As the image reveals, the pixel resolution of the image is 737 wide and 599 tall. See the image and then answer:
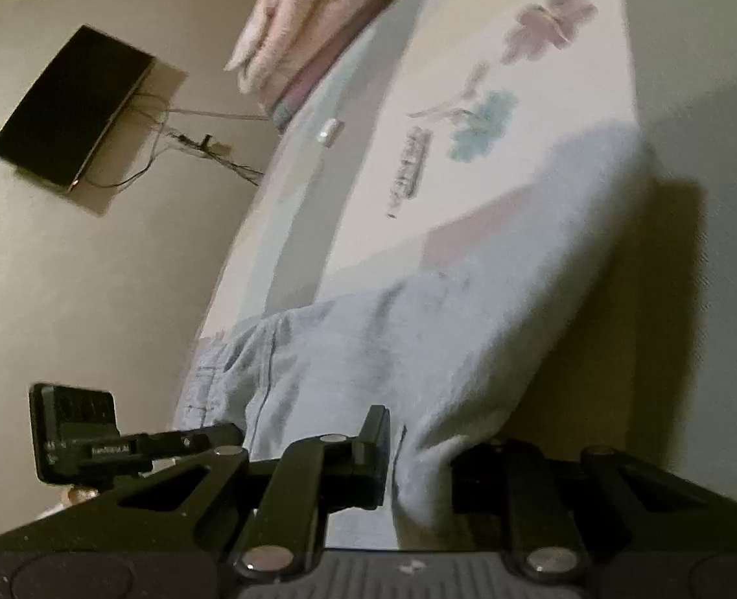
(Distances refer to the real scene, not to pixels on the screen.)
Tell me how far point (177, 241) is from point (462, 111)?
1707 millimetres

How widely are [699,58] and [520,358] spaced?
0.592ft

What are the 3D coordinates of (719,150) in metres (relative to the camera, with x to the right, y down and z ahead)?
(0.137, -0.061, 0.146)

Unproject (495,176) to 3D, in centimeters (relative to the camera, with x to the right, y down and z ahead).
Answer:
(8.1, -8.0, 29.6)

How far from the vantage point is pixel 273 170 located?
1.247m

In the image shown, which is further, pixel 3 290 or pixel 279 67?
pixel 3 290

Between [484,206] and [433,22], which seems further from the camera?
[433,22]

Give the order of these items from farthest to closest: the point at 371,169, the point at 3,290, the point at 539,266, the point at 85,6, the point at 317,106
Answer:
the point at 85,6 → the point at 3,290 → the point at 317,106 → the point at 371,169 → the point at 539,266

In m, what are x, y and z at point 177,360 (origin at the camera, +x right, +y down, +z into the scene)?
(-0.744, 0.230, 1.760)

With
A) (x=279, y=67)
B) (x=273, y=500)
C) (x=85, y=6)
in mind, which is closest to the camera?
(x=273, y=500)

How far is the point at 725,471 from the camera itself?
0.347 ft

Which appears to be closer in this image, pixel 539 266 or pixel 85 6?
pixel 539 266

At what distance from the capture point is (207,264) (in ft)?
6.212

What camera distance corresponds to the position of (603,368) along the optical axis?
16.6 centimetres

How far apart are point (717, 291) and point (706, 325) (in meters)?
0.013

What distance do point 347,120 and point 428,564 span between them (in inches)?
29.03

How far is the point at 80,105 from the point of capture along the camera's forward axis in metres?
1.613

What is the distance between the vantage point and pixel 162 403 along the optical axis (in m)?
1.700

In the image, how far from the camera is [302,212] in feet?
2.339

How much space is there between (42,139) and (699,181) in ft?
6.805

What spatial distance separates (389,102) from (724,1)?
0.443 meters

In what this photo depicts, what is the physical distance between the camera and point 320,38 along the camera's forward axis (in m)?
1.098

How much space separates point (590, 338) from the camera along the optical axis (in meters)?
0.177
